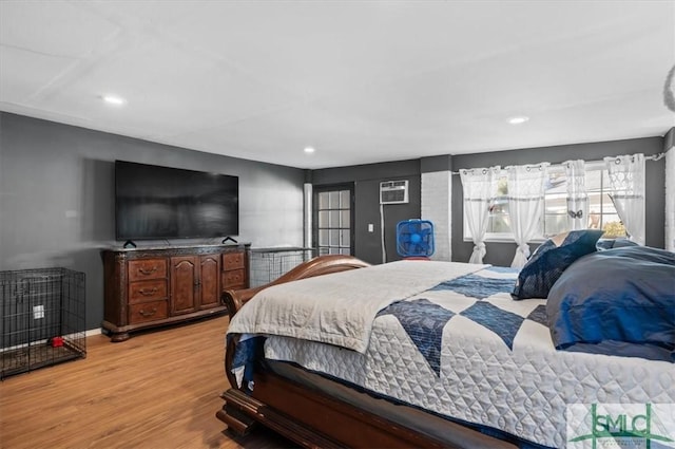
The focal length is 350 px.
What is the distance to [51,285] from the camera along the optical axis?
349cm

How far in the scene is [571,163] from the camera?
436 centimetres

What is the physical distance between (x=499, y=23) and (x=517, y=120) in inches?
74.5

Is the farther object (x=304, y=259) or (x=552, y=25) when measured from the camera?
(x=304, y=259)

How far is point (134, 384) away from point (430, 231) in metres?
3.80

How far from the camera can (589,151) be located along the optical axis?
4.31 m

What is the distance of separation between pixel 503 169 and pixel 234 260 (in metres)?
3.92

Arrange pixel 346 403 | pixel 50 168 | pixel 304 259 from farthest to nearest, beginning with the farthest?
pixel 304 259 → pixel 50 168 → pixel 346 403

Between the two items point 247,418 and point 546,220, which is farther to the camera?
point 546,220

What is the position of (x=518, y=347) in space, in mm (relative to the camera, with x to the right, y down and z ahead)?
(637, 431, 1216)

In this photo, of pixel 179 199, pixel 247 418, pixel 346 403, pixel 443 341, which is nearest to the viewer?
pixel 443 341

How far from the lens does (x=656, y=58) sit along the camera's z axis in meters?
2.16

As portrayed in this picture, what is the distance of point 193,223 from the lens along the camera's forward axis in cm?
461

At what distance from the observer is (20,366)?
2.91 m

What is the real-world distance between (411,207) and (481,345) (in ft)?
14.4

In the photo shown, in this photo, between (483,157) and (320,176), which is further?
(320,176)

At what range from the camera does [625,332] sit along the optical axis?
1.13 metres

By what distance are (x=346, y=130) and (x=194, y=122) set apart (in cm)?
159

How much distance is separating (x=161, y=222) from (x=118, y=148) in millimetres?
975

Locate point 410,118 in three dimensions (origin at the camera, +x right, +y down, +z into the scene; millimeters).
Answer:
(723, -1040, 3402)

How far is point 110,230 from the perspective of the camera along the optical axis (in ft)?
13.0

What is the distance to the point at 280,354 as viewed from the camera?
6.00ft

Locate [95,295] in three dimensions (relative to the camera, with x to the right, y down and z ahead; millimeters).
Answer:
(-2671, 780, 3807)
